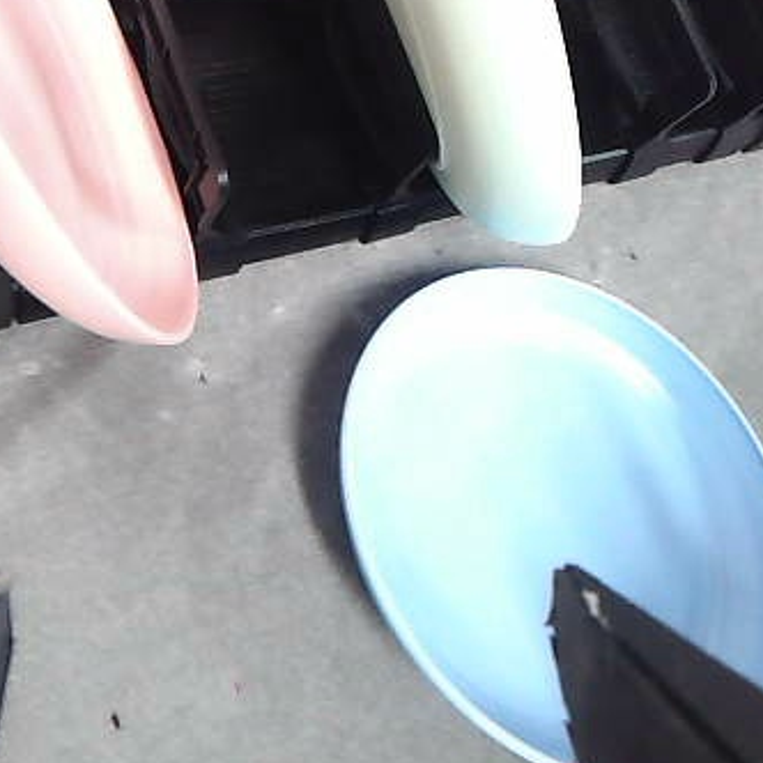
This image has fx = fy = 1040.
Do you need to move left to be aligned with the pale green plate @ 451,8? no
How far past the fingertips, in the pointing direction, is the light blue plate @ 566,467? approximately 0.287 metres
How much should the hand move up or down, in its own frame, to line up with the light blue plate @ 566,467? 0.127 metres down
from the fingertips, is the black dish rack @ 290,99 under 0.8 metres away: yes
